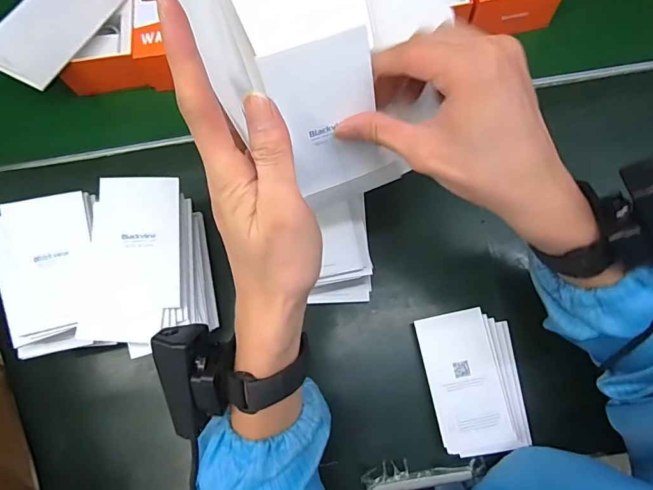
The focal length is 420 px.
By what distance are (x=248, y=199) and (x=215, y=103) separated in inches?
1.89

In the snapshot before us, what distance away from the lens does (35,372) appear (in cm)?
43.0

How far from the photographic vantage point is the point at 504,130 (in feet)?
0.75

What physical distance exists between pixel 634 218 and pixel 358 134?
16.7 centimetres

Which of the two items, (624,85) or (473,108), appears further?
(624,85)

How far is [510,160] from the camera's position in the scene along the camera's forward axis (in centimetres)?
23.2

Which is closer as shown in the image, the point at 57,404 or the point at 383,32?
the point at 383,32

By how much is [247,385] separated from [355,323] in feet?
0.62

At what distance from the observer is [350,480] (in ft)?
1.30

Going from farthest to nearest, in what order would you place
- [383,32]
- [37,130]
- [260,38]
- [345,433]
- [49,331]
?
1. [37,130]
2. [345,433]
3. [49,331]
4. [383,32]
5. [260,38]

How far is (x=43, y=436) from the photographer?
16.70 inches

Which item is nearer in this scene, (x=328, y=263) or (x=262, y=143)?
(x=262, y=143)

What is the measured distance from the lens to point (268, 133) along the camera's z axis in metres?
0.22

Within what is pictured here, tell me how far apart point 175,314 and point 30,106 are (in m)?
0.58

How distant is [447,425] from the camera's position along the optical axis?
1.269 feet

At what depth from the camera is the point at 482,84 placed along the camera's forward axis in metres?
0.22

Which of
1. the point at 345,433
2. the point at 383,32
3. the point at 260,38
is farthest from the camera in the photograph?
the point at 345,433

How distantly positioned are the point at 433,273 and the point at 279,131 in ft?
0.92

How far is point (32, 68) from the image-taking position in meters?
0.45

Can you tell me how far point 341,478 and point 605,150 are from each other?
441mm

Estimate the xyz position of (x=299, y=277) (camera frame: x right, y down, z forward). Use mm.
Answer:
(-15, 19, 238)

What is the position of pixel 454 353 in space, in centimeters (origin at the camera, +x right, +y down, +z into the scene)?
(12.5, 10.6, 40.2)

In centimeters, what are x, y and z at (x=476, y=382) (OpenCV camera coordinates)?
(14.4, 13.2, 39.4)
